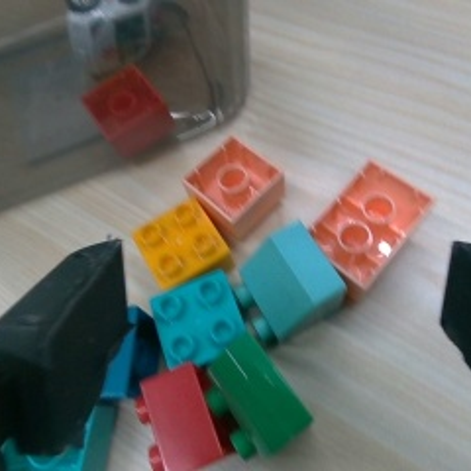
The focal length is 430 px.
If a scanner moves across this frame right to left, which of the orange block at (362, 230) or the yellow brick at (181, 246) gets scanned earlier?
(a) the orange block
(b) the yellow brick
a
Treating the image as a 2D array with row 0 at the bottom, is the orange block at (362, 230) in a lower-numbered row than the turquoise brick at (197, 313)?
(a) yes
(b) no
b
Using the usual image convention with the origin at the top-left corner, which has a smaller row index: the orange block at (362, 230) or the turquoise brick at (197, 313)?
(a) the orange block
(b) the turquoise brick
a
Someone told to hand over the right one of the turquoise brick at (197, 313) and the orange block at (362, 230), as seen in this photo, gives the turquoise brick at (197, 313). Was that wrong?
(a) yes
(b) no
a
